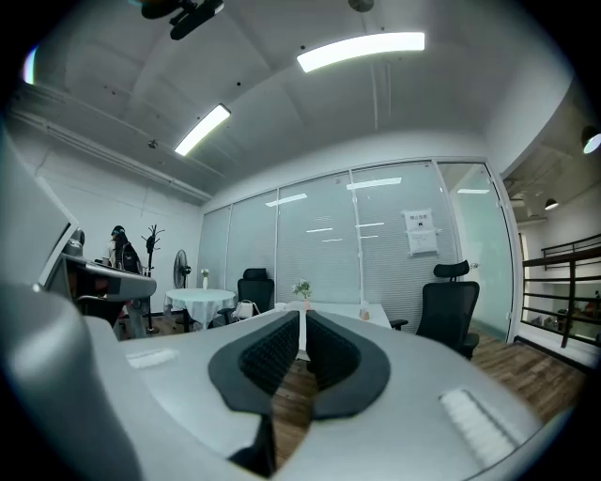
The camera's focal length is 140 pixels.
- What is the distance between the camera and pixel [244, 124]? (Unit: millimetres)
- 2133 mm from the camera.
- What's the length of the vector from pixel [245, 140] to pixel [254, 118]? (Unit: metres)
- ~0.540 m
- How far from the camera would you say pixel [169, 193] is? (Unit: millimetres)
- Close to 2493 mm.
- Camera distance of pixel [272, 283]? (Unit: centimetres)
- Close to 186.9 cm.
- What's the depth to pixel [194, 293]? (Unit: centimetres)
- About 171.5 cm.
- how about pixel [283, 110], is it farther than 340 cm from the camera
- Nope.
